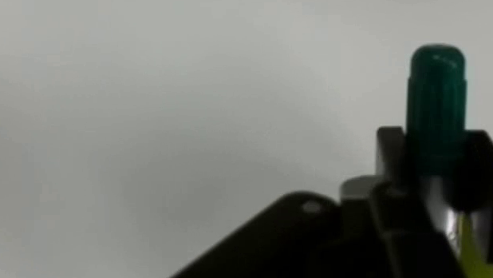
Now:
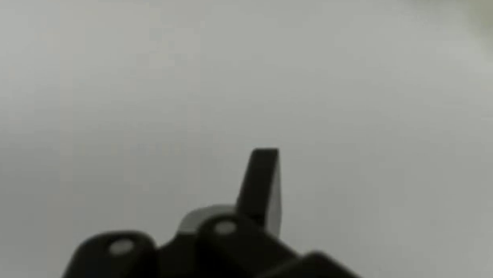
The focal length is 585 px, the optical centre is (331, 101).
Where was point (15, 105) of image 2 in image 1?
out of view
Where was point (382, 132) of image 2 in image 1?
out of view
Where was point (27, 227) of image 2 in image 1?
out of view
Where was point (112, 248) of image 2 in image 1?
on the gripper
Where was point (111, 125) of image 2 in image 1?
out of view
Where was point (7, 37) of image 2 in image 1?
out of view
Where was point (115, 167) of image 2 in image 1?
out of view
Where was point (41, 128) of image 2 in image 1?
out of view
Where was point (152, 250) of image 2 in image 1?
on the gripper
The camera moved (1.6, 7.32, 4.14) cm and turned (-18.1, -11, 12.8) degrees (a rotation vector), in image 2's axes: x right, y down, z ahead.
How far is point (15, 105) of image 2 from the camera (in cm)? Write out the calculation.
Same point in image 1: out of view, so can't triangulate
Estimated depth ≈ 26.9 cm
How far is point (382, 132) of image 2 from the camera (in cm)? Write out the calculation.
Same point in image 1: out of view, so can't triangulate
Estimated depth ≈ 29.0 cm
